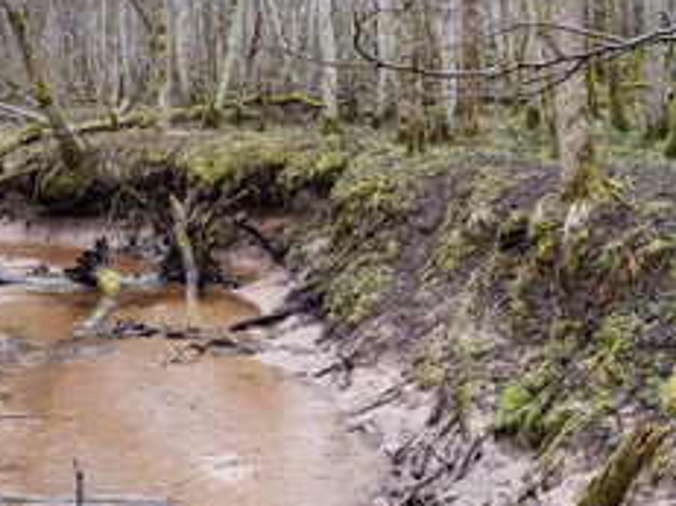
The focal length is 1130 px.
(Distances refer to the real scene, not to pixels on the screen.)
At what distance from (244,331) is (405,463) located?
4.88 m

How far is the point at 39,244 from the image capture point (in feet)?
65.4

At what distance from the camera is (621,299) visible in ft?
28.4

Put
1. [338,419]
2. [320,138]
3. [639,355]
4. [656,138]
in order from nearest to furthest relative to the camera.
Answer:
1. [639,355]
2. [338,419]
3. [656,138]
4. [320,138]

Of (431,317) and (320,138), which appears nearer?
(431,317)

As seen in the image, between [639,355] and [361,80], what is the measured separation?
1563 cm

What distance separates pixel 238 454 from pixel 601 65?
12.5 metres

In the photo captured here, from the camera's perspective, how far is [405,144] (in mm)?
16539

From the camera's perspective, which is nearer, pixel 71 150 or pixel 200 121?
pixel 71 150

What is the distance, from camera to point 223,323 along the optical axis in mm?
13463

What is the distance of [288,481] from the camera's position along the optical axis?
8.24 meters

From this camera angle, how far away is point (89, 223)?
19.9m

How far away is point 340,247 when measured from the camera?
14.1 m

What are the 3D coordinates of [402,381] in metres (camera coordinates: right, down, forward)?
(0.56, 1.14, 10.02)

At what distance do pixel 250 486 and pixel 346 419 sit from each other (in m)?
1.78

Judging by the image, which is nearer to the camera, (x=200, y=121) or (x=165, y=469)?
(x=165, y=469)

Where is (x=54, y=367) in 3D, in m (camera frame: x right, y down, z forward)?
(-2.89, 1.16, 11.38)

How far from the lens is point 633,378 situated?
25.6ft

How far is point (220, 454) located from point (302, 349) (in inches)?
132

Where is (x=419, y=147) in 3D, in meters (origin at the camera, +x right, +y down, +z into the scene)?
(1.13, -1.47, 15.73)

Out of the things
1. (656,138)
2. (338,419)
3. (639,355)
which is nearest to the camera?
(639,355)

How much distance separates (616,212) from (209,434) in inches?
152

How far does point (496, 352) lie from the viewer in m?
9.27
